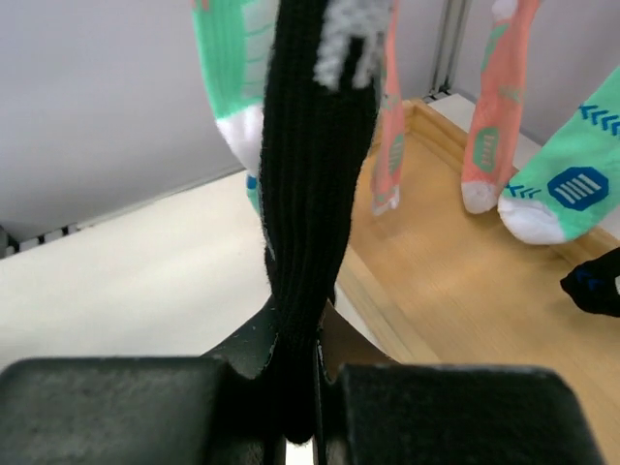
**Question:** Is the gap between the camera and the spot at pixel (511, 139) smaller than 23 centimetres? Write 1 for yes and 0 for no.
**Answer:** 0

**Question:** Need depth of the black sock at (310, 194) from the camera. Use centimetres. Just the number.
**Answer:** 6.6

**Question:** Which is nearer to the camera, would you say: the spot at pixel (570, 352) or the spot at pixel (458, 241)?
**Answer:** spot at pixel (570, 352)

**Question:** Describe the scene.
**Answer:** A gripper with dark jaws holds a black ribbed item over a pale surface. Pink and mint-green socks with white toes hang nearby, above a shallow tan wooden tray. A plain grey wall or panel is in the background.

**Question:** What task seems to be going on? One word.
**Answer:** Sorting

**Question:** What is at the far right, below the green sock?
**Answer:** Part of a black sock

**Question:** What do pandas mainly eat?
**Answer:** Bamboo

